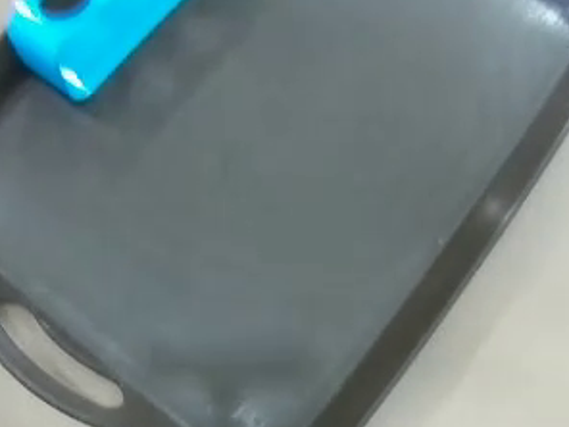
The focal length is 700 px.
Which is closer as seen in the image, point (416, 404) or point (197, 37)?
point (416, 404)

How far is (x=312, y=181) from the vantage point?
38.7 centimetres

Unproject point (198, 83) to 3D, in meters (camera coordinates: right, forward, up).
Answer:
(-0.048, 0.399, 0.076)

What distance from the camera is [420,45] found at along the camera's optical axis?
0.417 m

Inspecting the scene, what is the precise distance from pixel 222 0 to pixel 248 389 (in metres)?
0.231

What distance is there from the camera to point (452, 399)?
1.192 feet

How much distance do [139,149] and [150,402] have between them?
141mm

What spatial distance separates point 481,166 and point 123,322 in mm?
220

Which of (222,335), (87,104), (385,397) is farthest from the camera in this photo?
(87,104)

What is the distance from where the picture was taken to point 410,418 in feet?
1.178

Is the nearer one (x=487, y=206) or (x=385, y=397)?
(x=385, y=397)

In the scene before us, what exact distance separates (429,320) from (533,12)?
227mm

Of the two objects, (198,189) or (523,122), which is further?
(523,122)

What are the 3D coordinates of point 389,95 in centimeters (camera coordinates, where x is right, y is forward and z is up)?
(6.2, 40.5, 7.0)

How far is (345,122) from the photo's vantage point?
398 millimetres

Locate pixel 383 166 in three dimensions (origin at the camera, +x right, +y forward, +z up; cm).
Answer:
(5.6, 39.2, 2.7)

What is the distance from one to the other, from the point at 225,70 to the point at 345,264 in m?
0.132

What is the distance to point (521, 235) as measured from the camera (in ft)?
1.289

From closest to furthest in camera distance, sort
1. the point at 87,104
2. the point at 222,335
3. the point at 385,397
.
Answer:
the point at 385,397
the point at 222,335
the point at 87,104

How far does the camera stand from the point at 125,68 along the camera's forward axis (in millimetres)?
400

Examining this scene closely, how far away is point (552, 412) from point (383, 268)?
0.128 meters

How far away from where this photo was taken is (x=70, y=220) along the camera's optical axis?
0.372 m

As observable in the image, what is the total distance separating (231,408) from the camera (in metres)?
0.350
